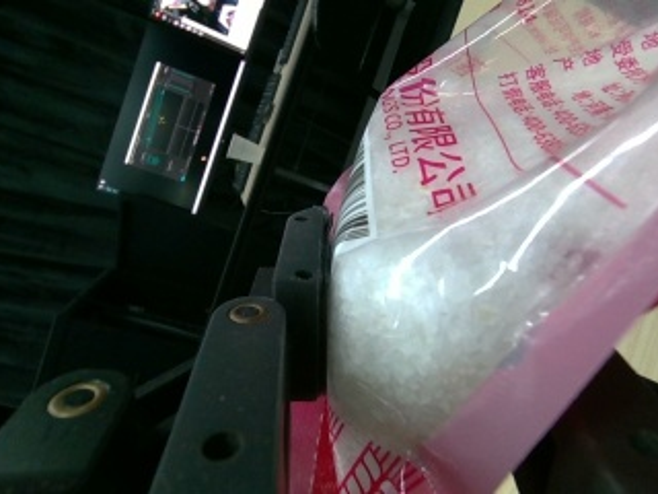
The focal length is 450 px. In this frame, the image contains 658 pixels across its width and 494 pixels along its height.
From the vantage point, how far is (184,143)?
62.16 inches

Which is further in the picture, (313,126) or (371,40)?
(313,126)

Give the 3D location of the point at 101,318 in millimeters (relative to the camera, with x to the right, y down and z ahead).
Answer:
(-765, 239, 1529)

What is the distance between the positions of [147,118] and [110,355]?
80.3cm

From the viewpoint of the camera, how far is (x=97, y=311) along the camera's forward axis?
1572 millimetres

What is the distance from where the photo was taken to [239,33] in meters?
1.537

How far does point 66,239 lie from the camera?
1929mm

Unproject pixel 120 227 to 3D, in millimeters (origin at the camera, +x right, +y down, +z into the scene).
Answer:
(-784, -74, 1707)

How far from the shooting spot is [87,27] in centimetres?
180.9

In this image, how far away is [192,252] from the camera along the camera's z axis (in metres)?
1.747

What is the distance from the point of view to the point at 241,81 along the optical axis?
157.3cm

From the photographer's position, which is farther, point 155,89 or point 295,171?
point 295,171

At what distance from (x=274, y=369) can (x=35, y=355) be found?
2.355m

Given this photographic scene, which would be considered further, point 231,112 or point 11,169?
point 11,169

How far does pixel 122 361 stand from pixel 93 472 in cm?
162.0

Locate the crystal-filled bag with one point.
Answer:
(529, 256)

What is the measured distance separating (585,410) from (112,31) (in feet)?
7.116

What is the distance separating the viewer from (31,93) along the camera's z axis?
1833 millimetres
